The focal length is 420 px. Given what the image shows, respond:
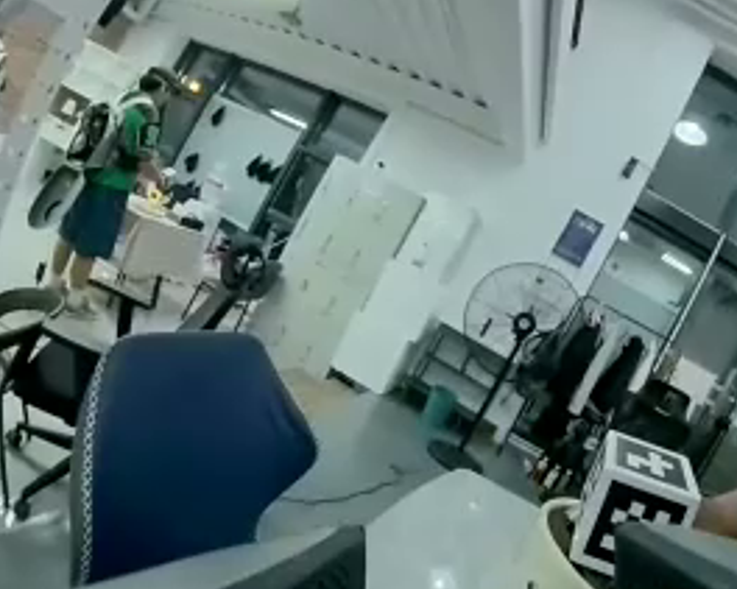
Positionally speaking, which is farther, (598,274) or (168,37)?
(168,37)

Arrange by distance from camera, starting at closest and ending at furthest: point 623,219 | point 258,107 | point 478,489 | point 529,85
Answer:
point 478,489 < point 529,85 < point 623,219 < point 258,107

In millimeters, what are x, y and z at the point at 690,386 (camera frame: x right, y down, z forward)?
(2898, 837, 3030)

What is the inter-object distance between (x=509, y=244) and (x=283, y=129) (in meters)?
2.877

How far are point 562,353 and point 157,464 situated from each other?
3372 mm

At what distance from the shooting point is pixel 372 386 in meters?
3.331

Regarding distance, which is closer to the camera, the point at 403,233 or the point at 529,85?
the point at 529,85

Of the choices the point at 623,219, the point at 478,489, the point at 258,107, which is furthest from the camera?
the point at 258,107

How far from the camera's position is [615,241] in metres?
3.250

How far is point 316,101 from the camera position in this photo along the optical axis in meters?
4.657

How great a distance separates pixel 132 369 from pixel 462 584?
45.4cm

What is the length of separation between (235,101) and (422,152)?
259.6 centimetres

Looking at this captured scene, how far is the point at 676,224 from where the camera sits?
315.5 centimetres

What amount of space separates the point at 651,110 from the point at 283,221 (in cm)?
388.1

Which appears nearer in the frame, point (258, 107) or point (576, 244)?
point (576, 244)

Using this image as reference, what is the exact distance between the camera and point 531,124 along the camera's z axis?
2996mm

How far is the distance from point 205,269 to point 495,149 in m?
2.801

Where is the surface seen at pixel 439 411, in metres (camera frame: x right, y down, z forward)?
(0.507, 0.878, 3.045)

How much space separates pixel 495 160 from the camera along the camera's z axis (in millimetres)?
3603

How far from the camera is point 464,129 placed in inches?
146.96

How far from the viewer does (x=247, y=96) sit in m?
4.953

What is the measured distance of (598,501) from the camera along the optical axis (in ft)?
0.659

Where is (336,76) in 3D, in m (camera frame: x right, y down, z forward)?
(-0.404, -2.207, 4.197)
